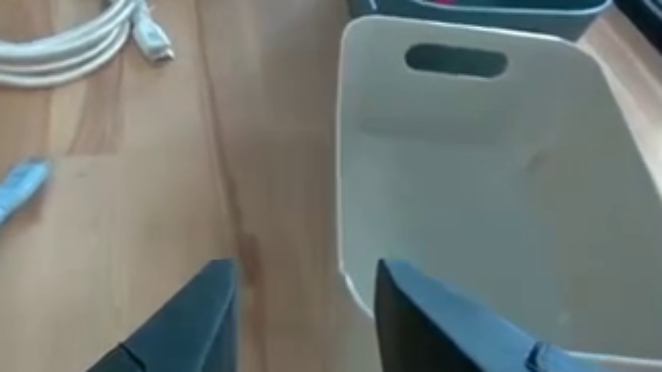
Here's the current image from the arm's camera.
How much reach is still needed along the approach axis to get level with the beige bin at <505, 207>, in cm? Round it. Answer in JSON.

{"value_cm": 26}

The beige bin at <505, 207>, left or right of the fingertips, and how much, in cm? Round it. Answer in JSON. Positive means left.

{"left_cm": -13}

